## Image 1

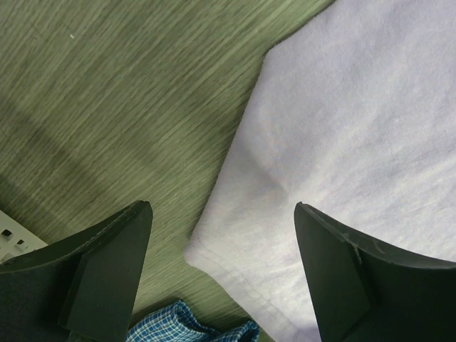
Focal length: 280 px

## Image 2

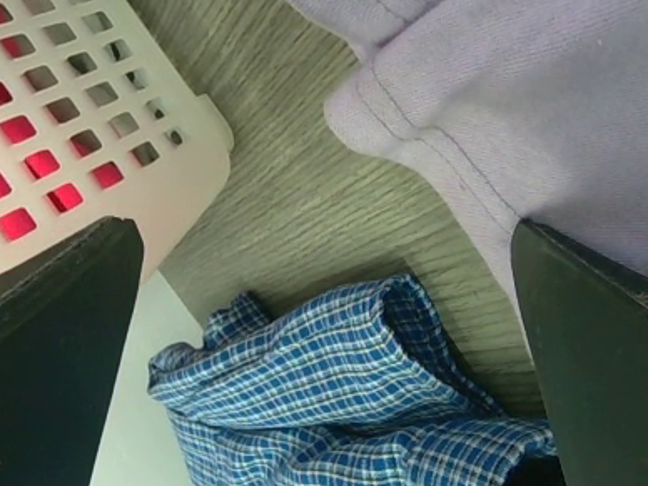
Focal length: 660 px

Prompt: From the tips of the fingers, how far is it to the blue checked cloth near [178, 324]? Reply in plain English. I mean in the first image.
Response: Around 12.3 cm to the blue checked cloth near [178, 324].

